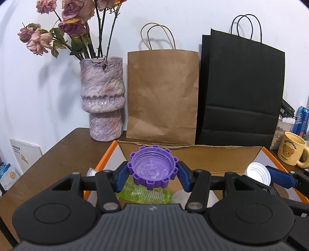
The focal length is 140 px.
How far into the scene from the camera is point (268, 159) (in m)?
0.231

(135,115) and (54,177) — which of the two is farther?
(135,115)

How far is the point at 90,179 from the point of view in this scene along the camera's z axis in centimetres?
9.7

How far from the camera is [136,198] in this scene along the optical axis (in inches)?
6.99

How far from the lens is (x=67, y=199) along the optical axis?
5.7 centimetres

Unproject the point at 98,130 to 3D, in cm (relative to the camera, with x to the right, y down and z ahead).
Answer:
(-16.1, 0.5, 40.3)

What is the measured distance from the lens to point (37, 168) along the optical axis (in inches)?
10.61

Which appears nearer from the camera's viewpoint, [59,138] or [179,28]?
[179,28]

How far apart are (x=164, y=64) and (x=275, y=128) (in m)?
0.392

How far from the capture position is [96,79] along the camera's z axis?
1.086 ft

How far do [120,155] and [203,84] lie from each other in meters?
0.275

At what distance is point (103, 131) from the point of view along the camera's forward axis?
40.4 centimetres

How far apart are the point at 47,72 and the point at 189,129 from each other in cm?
61.2

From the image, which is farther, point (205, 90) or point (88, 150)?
point (88, 150)

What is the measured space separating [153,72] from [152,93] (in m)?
0.060

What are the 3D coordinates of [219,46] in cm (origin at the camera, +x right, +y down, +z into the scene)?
(16.1, -20.3, 28.5)

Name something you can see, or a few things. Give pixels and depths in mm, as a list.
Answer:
- vase (102, 100): 357 mm
- open cardboard box (193, 154): 282 mm

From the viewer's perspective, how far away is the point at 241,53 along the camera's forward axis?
0.921ft
